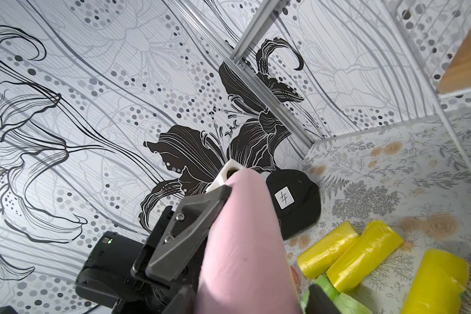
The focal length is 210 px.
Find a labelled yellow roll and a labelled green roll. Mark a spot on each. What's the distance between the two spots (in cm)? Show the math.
Labelled yellow roll: pixel (379, 240), depth ≈ 35.3 cm
Labelled green roll: pixel (356, 313), depth ≈ 31.8 cm
Offset in the image plane ≈ 10.8 cm
Depth offset = 35.3 - 31.8 = 3.5 cm
Total distance = √(offset in the image plane² + depth offset²) = √(10.8² + 3.5²) = 11.4 cm
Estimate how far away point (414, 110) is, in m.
0.513
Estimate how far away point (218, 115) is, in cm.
74.2
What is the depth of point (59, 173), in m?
0.566
